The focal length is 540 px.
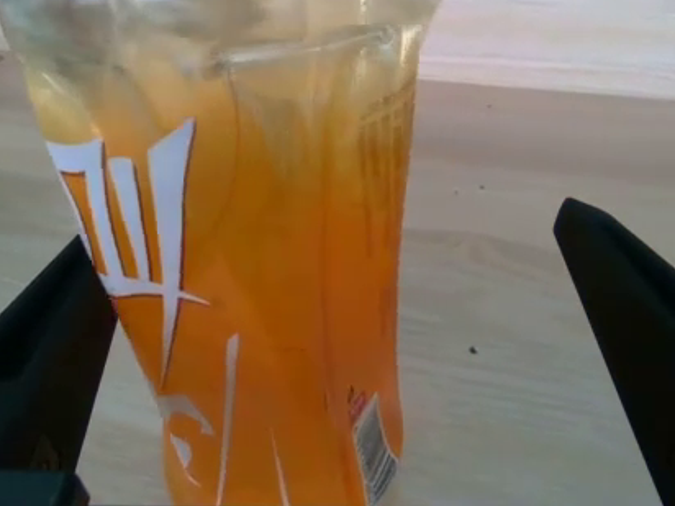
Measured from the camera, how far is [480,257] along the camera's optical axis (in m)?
0.26

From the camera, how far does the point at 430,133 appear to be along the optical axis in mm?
360

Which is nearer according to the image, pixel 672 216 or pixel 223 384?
pixel 223 384

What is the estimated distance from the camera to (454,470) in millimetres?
175

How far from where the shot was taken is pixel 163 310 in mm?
89

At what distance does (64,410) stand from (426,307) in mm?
171

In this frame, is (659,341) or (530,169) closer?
(659,341)

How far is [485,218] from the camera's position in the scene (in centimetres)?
28.4

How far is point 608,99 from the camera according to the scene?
1.330ft

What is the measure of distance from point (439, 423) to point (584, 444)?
0.154ft

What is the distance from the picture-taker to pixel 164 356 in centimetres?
9.6

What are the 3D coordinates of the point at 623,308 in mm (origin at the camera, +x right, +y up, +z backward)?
(50, -10, -96)

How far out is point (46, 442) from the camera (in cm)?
7.7

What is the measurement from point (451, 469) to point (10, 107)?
17.19 inches

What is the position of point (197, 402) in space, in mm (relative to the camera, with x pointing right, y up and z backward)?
(-26, -28, -101)

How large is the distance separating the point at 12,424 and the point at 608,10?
44.3 centimetres

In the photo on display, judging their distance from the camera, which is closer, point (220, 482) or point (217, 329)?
point (217, 329)
